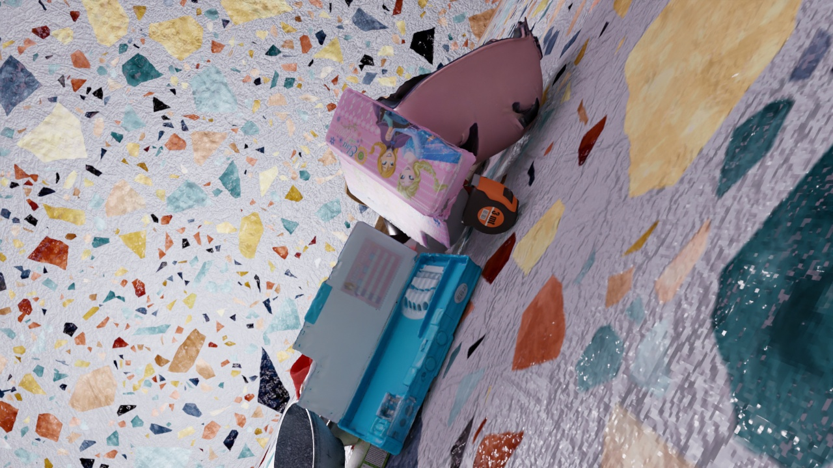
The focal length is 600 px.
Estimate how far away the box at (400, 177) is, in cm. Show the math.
Edge pixels: (327, 130), (454, 204)
True span: about 17.9 cm
Span in pixels = sqrt((454 - 327)^2 + (204 - 130)^2) = 147 px
Distance from the camera = focal length * true span / span in pixels = 600 * 17.9 / 147 = 73.1 cm
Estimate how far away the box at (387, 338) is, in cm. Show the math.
Edge pixels: (450, 254), (361, 439)
True span: about 23.6 cm
Span in pixels = sqrt((450 - 361)^2 + (439 - 254)^2) = 205 px
Distance from the camera = focal length * true span / span in pixels = 600 * 23.6 / 205 = 69.1 cm
